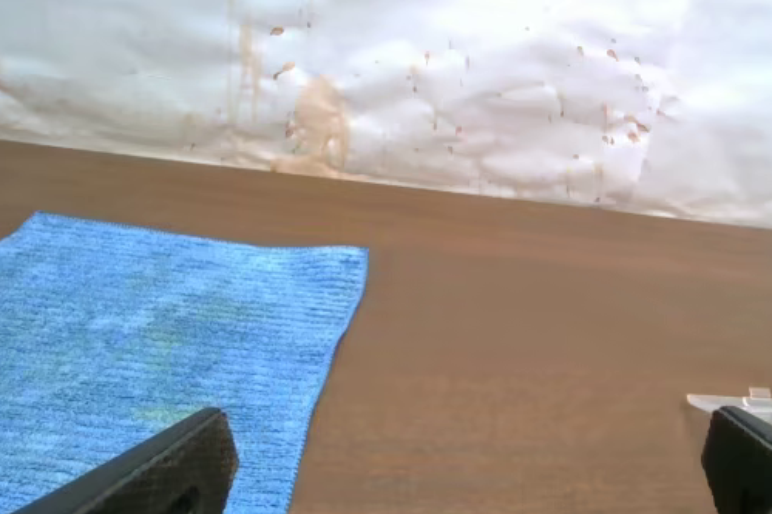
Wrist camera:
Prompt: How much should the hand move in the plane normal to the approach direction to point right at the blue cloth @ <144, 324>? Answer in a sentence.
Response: Aligning the claw with the blue cloth @ <144, 324> in the tool frame takes 9.1 in left and 4.8 in down.

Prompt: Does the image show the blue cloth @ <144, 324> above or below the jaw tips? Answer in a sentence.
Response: In the image, the blue cloth @ <144, 324> is above the jaw tips.

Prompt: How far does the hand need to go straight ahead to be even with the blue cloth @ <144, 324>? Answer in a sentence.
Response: The forward offset of the blue cloth @ <144, 324> from the gripper's fingertips along the approach axis is 7.9 in.

